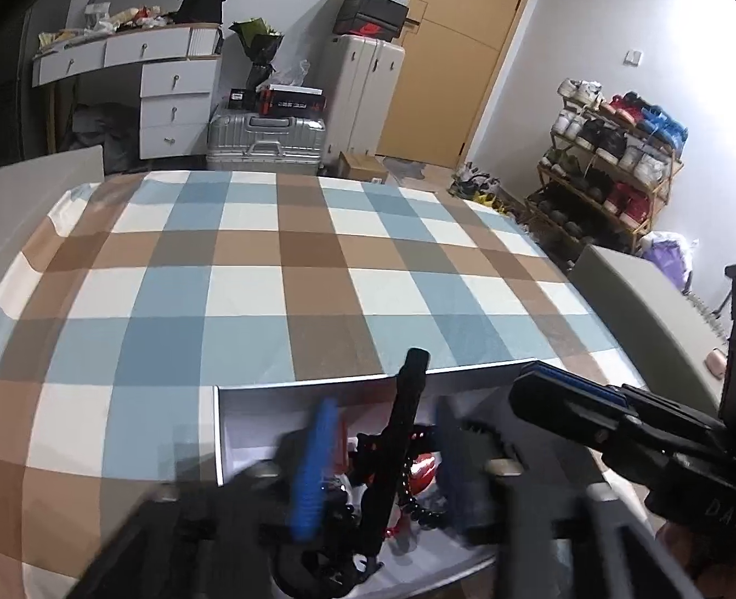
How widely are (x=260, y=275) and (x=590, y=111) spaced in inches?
65.66

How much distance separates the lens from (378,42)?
3.878ft

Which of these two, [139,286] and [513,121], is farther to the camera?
[513,121]

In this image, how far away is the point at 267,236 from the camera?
1.084 feet

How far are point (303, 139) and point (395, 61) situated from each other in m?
0.588

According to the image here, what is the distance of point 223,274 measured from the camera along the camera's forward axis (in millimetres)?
272

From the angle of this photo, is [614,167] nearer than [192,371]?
No

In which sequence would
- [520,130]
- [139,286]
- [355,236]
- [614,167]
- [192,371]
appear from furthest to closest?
1. [520,130]
2. [614,167]
3. [355,236]
4. [139,286]
5. [192,371]

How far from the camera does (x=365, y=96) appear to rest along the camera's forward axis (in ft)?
4.446

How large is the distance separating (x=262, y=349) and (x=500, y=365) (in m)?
0.155

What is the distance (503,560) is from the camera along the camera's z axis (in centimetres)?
4.5

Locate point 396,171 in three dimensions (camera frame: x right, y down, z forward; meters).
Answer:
(0.166, -0.783, 1.962)

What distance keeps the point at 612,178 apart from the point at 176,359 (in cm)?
175.2

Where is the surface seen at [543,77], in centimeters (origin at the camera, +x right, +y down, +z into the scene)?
(109.5, -145.5, 160.5)

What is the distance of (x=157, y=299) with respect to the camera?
232mm

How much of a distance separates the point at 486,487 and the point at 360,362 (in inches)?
6.79

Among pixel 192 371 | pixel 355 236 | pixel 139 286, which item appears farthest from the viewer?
pixel 355 236

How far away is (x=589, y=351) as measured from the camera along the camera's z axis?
32.3 centimetres

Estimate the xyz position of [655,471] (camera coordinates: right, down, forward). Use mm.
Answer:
(84, 49, 62)

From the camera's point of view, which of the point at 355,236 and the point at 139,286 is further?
the point at 355,236

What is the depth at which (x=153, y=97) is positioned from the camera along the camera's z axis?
3.421 feet

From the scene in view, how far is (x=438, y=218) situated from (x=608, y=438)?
417 millimetres

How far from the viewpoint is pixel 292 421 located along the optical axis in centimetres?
15.7
